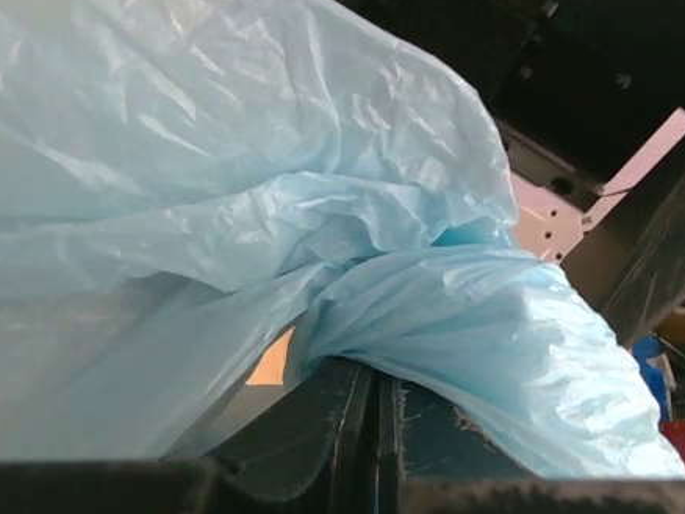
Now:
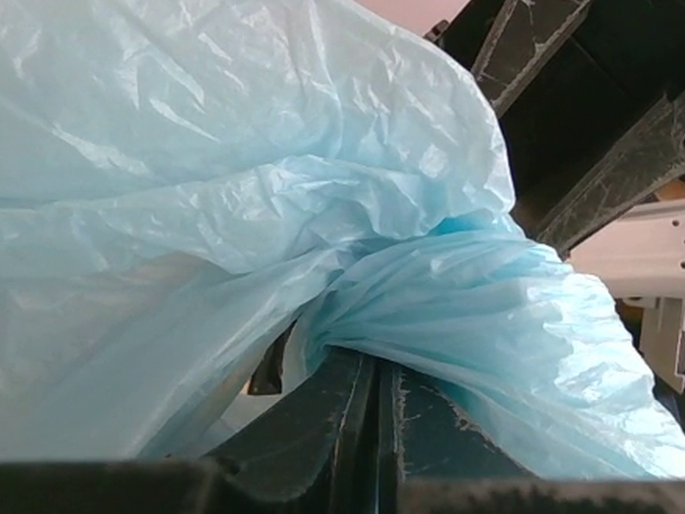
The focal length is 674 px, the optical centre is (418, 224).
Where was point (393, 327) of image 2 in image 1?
moved
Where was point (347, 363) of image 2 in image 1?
on the gripper
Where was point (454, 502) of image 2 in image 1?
on the gripper
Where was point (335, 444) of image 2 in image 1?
on the gripper
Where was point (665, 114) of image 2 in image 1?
moved
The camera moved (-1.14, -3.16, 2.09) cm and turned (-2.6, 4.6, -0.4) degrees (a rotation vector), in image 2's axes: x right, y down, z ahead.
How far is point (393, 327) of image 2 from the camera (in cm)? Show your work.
Same point in image 1: it moved, so can't triangulate
Estimated depth ≈ 11.1 cm
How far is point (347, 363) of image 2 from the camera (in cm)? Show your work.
Same point in image 1: it moves with the camera, so can't triangulate
Estimated depth ≈ 11.1 cm
